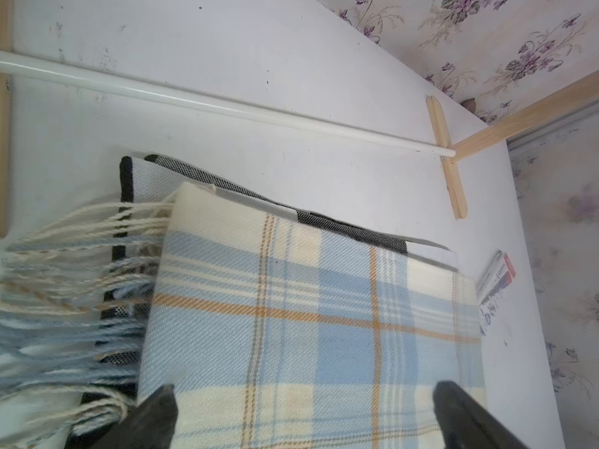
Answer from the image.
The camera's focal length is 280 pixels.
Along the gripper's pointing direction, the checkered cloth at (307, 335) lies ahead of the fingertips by 13.0 centimetres.
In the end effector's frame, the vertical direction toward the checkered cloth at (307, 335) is down.
